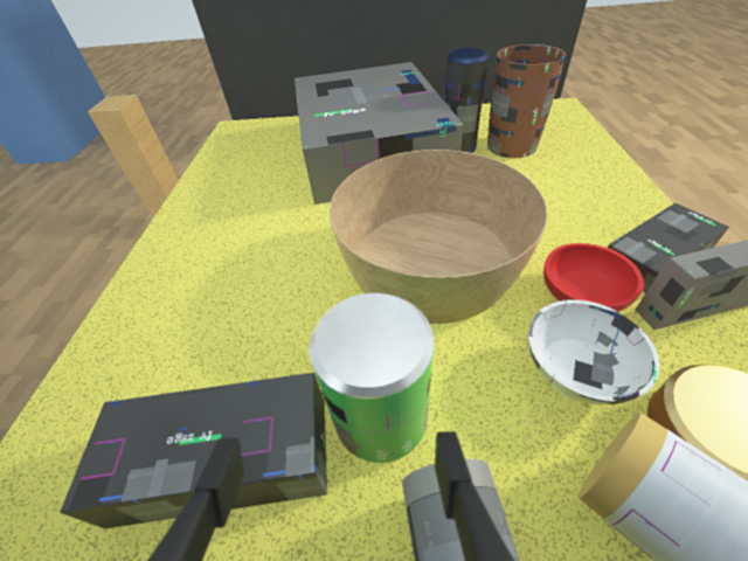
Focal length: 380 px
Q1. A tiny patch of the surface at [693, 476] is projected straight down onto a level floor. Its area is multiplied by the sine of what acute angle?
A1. 89 deg

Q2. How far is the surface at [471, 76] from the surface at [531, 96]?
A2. 82 mm

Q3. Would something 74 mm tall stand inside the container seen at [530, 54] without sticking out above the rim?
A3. yes

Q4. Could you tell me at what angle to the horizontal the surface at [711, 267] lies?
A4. 2 deg

